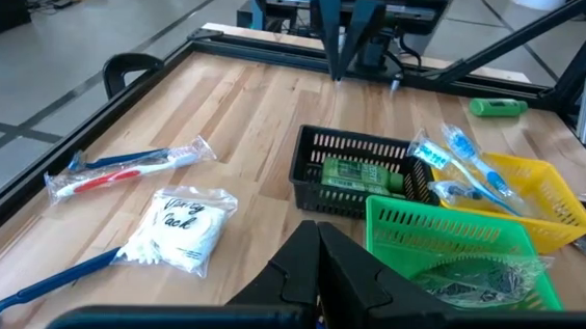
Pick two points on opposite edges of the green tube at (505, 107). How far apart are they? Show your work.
Real span ≈ 10.8 cm
Edge pixels: (470, 107), (527, 107)
Span in pixels = 527 − 470 = 57 px
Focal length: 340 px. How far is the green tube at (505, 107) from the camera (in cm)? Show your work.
Depth = focal length × real span ÷ span in pixels = 340 × 10.8 ÷ 57 = 64.4 cm
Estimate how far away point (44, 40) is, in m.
2.760
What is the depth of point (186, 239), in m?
0.313
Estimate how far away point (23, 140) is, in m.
1.773
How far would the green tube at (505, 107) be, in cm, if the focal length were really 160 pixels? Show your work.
Depth = focal length × real span ÷ span in pixels = 160 × 10.8 ÷ 57 = 30.3 cm
